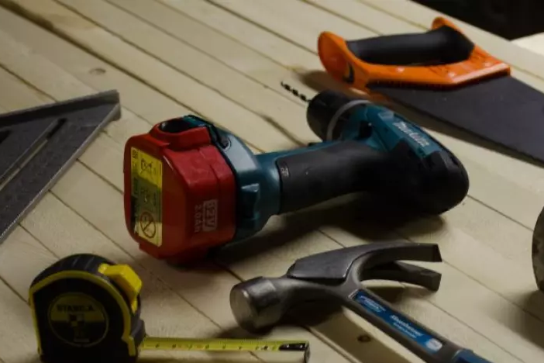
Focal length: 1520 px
Prompt: Looking at this photo, is the orange plastic handle grip located at (x=408, y=58) farther from the camera than the tape measure? Write 1 for yes and 0 for no.
Response: 1

Prompt: Let me know the depth of the cordless drill located at (x=252, y=188). [centimeters]
Response: about 98.8 cm

Prompt: For this image, determine the depth of the point at (x=528, y=197). [centimeters]
Response: about 111.9 cm

Prompt: Distance, the tape measure located at (x=111, y=319) to the orange plastic handle grip located at (x=408, y=58)? [centimeters]
Response: about 49.2 cm

Prompt: How much more remote from the camera is the point at (x=306, y=234) than the point at (x=55, y=311)? [centimeters]
Response: about 18.4 cm

Prompt: Is the camera more than 130 cm away from the point at (x=219, y=299)? Write 1 for yes and 0 for no.
Response: 0

